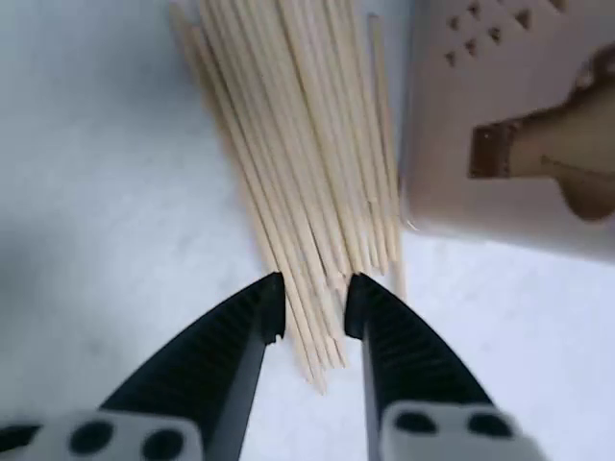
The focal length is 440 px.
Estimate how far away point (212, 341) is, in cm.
10.2
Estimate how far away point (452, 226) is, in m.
0.191
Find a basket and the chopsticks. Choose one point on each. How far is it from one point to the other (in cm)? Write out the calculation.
Basket: pixel (509, 67), depth: about 15.3 cm
Chopsticks: pixel (288, 144), depth: about 22.2 cm
Gap in the image plane: about 8.1 cm
Depth gap = 22.2 - 15.3 = 6.9 cm
Distance = sqrt(gap in the image plane^2 + depth gap^2) = sqrt(8.1^2 + 6.9^2) = 10.6 cm
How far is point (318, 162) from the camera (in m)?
0.226
